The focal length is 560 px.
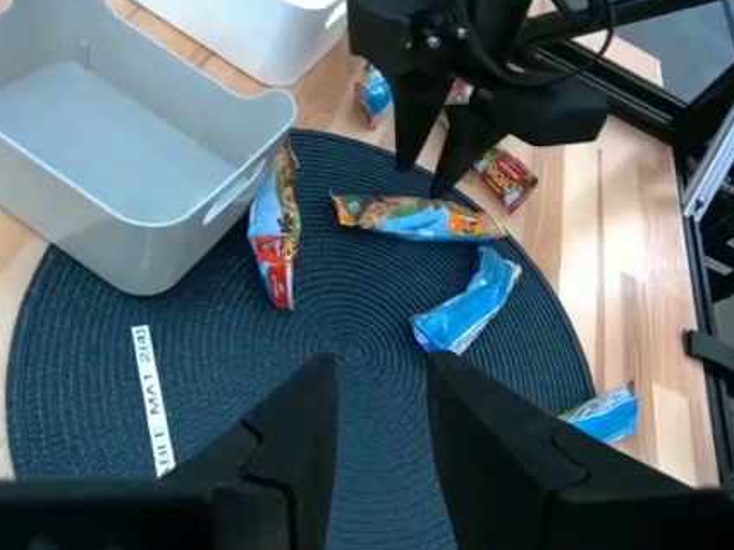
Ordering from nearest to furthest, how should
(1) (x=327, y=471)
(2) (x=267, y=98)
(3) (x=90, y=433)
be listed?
(1) (x=327, y=471) → (3) (x=90, y=433) → (2) (x=267, y=98)

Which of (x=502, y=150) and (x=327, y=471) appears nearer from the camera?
(x=327, y=471)

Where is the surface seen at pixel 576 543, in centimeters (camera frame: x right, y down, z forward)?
(2.0, 2.6, 5.5)

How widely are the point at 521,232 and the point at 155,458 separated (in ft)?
1.106

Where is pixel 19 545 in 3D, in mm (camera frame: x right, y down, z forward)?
(-22, 17, 34)

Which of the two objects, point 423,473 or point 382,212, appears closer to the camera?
point 423,473

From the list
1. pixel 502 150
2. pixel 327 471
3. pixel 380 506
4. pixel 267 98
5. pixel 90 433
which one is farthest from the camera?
pixel 502 150

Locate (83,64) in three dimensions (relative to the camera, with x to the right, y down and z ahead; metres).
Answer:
(-0.199, -0.148, 0.380)

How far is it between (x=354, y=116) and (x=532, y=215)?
0.579 ft

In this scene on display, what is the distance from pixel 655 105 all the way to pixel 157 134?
570mm

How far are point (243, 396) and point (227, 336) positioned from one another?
38mm

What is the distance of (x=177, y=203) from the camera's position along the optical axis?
354 millimetres

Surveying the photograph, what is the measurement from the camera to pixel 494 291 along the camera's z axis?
397 mm

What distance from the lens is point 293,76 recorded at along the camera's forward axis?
45.5 centimetres

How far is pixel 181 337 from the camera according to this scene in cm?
31.1

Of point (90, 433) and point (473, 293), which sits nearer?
point (90, 433)

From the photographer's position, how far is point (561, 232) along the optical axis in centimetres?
49.9

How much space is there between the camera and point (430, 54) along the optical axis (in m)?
0.304

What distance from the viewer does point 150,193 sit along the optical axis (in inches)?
13.77

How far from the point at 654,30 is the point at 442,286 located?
307.0 cm

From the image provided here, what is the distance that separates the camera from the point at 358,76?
50.6 cm

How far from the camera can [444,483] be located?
0.094 m

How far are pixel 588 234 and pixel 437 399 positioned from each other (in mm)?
460
